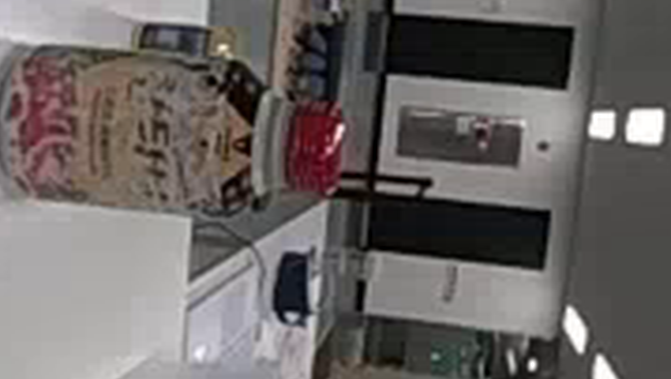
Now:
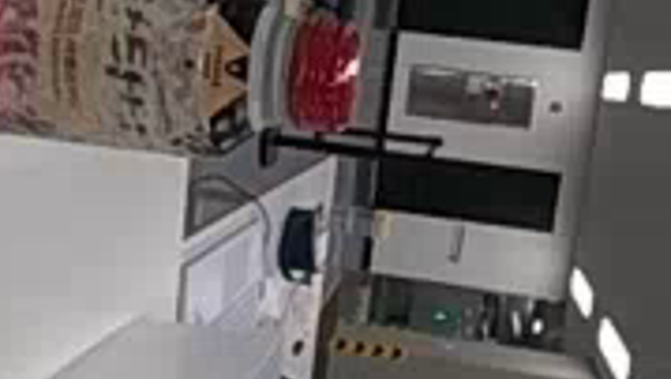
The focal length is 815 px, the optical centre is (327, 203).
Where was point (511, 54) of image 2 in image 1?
[498, 95]
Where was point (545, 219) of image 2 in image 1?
[536, 257]
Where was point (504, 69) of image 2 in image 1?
[491, 109]
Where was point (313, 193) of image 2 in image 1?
[305, 237]
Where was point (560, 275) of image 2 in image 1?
[553, 313]
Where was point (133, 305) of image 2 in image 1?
[141, 351]
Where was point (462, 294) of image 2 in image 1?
[456, 333]
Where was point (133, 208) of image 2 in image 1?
[143, 258]
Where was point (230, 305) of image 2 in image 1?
[227, 348]
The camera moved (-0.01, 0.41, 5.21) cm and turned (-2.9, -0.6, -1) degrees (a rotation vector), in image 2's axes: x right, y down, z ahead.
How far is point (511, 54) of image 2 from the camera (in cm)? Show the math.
Same point in image 1: (498, 95)
Lens distortion: small
Without the rotation = (498, 95) rotated by (2.9, 0.6, 1) degrees = (511, 56)
Shift in y = 56 - 54 = 2 px, too small to triangulate
Depth ≈ 1026.0 cm
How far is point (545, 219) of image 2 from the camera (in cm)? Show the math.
Same point in image 1: (536, 257)
Lens distortion: small
Without the rotation = (536, 257) rotated by (2.9, 0.6, 1) degrees = (544, 219)
Shift in x = 544 - 545 = -1 px, too small to triangulate
Depth ≈ 1040.4 cm
